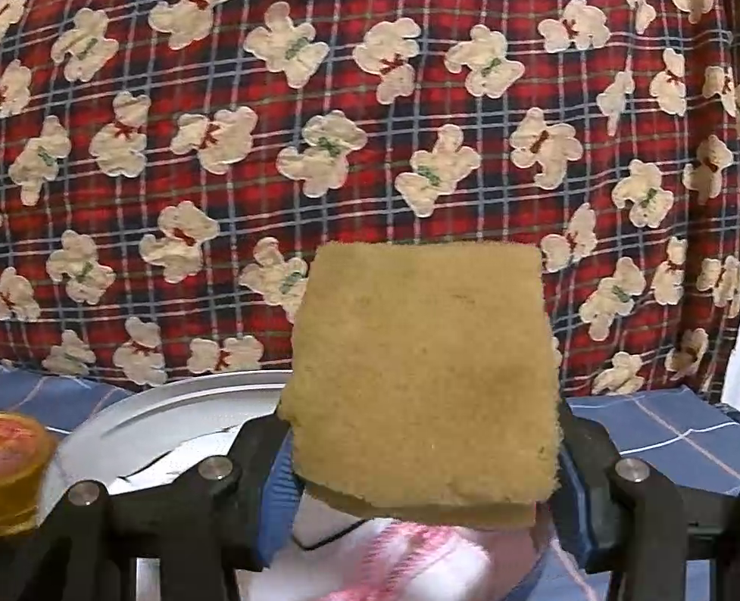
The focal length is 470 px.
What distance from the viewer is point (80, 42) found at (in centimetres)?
32.4

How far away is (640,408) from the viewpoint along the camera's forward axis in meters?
0.42

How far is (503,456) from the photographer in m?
0.08

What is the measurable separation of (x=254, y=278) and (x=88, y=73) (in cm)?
25.3

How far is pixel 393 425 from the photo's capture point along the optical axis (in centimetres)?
8.8

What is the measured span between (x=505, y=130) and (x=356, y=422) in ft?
1.23

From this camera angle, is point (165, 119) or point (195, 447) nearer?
point (195, 447)

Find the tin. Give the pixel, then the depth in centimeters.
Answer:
[151,415], 29.6 centimeters

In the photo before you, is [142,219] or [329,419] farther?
[142,219]

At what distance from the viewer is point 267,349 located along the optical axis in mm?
434

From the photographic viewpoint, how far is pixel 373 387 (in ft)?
0.31

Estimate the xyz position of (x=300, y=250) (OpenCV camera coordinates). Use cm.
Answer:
(-6.3, -4.4, 41.3)

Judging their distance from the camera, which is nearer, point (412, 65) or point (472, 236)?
point (412, 65)

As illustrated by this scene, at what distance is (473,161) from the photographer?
0.40 m

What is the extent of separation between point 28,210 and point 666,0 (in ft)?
2.38

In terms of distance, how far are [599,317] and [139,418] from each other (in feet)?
1.42

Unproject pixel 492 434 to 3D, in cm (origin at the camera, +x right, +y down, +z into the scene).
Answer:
(2.3, 2.6, 8.3)

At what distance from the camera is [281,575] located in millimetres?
208
